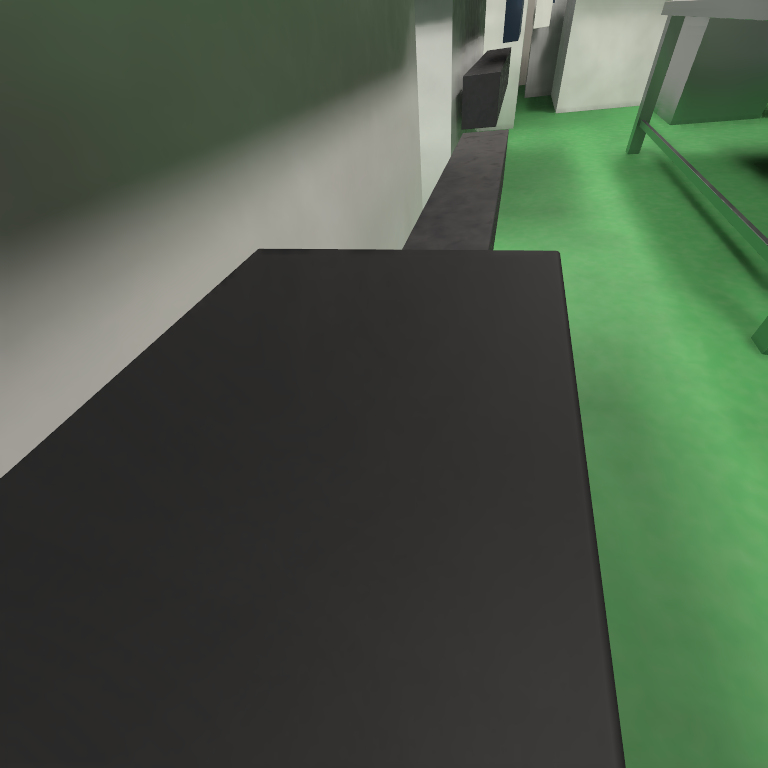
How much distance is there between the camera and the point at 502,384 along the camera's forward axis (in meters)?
0.10

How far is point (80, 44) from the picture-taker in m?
0.22

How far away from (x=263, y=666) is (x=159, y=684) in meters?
0.02

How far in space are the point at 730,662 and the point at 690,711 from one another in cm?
12.7

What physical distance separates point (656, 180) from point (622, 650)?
2803 mm

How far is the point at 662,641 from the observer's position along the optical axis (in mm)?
683

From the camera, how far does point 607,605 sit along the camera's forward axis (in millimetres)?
734

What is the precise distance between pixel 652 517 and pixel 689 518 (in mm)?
80

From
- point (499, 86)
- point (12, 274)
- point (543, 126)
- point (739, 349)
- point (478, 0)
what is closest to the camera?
point (12, 274)

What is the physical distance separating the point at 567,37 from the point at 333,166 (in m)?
5.13

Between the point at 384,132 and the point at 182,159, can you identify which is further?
the point at 384,132

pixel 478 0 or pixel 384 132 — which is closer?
pixel 384 132

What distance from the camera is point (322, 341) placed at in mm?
131

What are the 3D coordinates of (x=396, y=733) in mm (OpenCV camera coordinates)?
(2, 55, 55)

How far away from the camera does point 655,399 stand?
1.08m

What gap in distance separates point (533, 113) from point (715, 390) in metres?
4.59

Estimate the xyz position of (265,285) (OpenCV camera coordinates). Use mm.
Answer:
(-57, -47, 167)

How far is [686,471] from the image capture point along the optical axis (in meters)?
0.91

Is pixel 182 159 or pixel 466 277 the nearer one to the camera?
pixel 466 277

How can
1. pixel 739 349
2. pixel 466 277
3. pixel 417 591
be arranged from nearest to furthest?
pixel 417 591, pixel 466 277, pixel 739 349

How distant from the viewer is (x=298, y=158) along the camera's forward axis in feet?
1.49

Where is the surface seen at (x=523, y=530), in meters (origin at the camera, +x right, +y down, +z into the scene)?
(0.030, 0.031, 0.075)

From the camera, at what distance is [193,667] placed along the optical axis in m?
0.07
